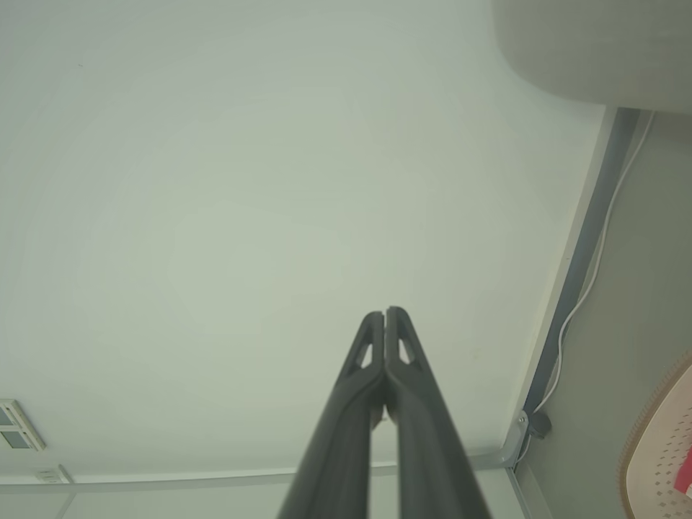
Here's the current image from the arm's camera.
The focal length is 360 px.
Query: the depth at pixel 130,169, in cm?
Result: 62.4
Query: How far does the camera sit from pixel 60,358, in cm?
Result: 78.1
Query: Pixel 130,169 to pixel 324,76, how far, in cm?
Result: 34.9
